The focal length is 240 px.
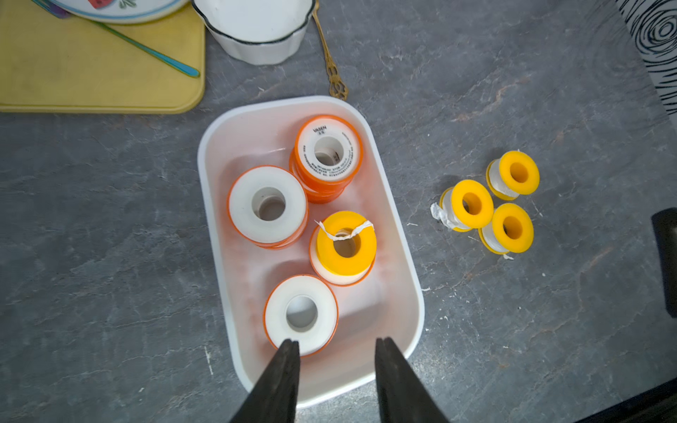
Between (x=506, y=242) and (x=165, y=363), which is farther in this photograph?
(x=506, y=242)

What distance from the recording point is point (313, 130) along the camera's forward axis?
0.243m

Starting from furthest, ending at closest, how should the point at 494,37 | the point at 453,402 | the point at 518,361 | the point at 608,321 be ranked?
the point at 494,37
the point at 608,321
the point at 518,361
the point at 453,402

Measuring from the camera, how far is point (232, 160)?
0.253 m

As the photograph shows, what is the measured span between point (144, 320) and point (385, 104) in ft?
1.191

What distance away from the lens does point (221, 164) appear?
0.237 metres

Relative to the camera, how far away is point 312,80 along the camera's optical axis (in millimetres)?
316

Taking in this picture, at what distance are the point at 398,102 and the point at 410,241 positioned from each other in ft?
0.600

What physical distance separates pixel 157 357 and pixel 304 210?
0.631 feet

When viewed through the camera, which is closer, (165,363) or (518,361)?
(165,363)

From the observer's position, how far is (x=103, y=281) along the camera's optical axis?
0.231m

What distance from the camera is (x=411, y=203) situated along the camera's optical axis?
0.303 m

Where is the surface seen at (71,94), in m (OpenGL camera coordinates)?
(-0.290, 0.122, -0.259)

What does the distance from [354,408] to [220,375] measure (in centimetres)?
13.9

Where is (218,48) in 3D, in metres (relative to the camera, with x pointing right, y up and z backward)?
(-0.151, 0.197, -0.302)

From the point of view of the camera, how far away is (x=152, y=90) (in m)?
0.275

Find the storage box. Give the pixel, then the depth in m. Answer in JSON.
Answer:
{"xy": [399, 227], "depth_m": 0.223}

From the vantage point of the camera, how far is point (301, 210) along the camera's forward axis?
0.734 feet
